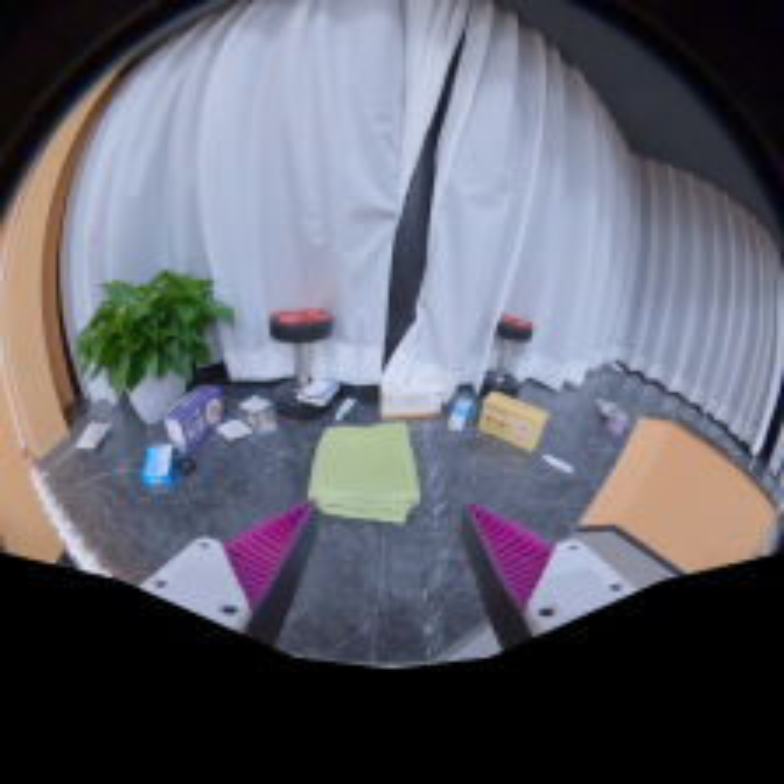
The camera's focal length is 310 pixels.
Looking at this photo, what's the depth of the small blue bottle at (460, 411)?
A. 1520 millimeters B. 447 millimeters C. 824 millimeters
C
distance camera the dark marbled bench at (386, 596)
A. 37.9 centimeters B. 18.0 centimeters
A
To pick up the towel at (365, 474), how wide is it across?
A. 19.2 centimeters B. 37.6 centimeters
A
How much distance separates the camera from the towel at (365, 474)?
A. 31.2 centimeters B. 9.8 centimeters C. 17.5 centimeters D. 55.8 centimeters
D
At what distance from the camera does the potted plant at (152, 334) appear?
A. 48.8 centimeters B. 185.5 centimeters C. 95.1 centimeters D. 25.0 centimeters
A
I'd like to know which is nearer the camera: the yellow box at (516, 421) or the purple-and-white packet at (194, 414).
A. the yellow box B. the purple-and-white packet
B
